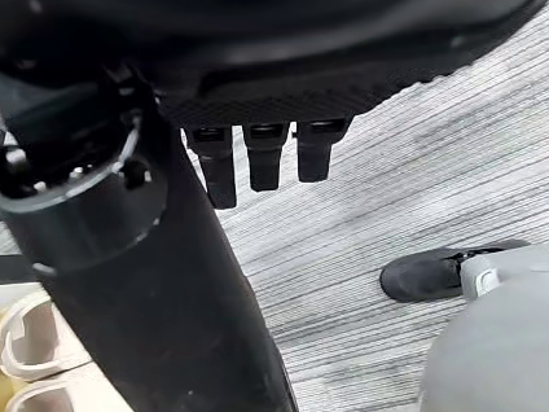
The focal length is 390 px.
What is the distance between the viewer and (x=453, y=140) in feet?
2.000

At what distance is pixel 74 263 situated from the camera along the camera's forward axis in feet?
0.204

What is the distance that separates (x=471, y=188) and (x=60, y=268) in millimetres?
617

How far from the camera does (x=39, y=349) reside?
16.38 inches

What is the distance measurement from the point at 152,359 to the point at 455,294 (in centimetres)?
58.4

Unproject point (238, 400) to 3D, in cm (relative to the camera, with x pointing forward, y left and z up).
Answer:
(9.3, 0.9, -4.8)

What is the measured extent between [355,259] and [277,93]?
59.8 centimetres

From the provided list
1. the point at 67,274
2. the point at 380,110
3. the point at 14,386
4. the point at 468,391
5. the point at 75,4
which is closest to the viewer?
the point at 75,4

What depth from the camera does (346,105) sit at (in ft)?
0.237

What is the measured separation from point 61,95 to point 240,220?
0.654m

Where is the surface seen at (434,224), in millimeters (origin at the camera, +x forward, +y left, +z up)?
(604, -228, -28)

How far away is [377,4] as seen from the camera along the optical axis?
0.048m

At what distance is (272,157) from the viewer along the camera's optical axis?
0.494 ft

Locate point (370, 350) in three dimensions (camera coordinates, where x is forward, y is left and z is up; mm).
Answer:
(615, -145, -222)

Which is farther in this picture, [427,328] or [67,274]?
[427,328]

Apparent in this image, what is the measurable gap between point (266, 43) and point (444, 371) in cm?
14.8

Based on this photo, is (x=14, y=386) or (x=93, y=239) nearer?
(x=93, y=239)

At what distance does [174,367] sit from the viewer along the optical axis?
0.263ft

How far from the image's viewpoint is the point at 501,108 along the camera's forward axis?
1.955 ft

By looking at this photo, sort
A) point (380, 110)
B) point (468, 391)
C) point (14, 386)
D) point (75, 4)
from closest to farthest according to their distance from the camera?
point (75, 4) < point (468, 391) < point (14, 386) < point (380, 110)

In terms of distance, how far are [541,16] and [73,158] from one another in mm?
698

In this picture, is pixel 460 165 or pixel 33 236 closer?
pixel 33 236

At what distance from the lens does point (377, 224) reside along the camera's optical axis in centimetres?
63.1
